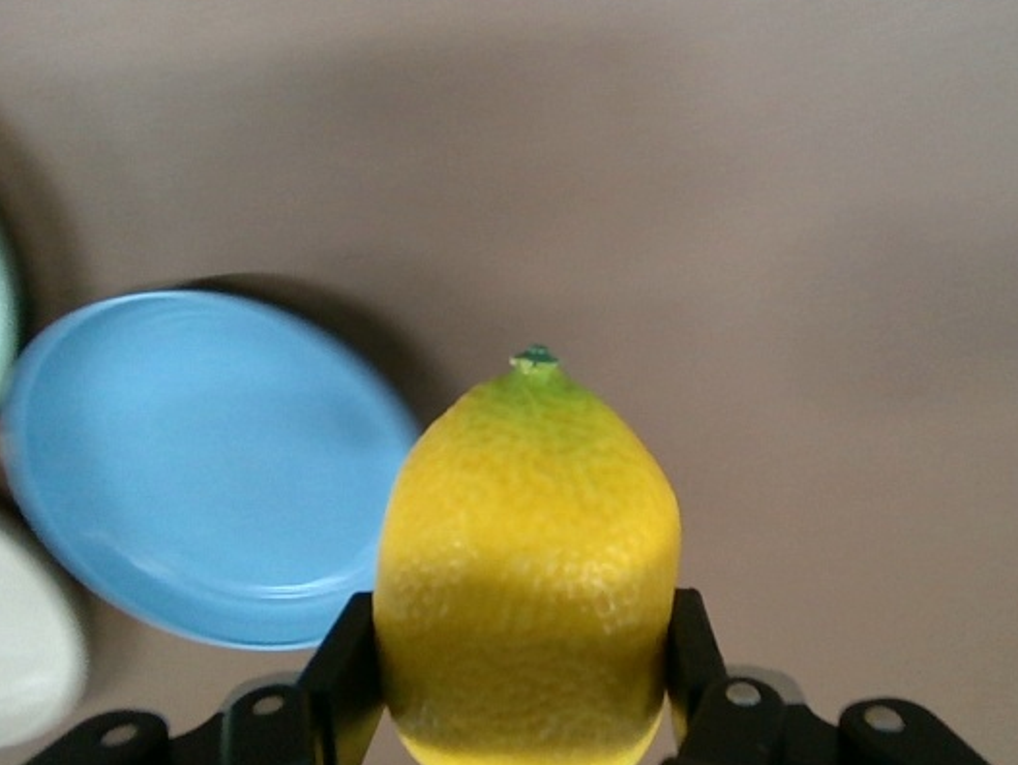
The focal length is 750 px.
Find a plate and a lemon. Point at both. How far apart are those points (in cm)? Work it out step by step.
Plate: pixel (204, 450), depth ≈ 35.2 cm
Lemon: pixel (529, 550), depth ≈ 12.4 cm
Difference across the image ≈ 16.9 cm
Depth difference = 35.2 - 12.4 = 22.8 cm
Straight-line distance = √(difference across the image² + depth difference²) = √(16.9² + 22.8²) = 28.4 cm
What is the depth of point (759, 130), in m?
0.285
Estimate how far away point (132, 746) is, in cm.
10.1
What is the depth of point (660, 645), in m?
0.137
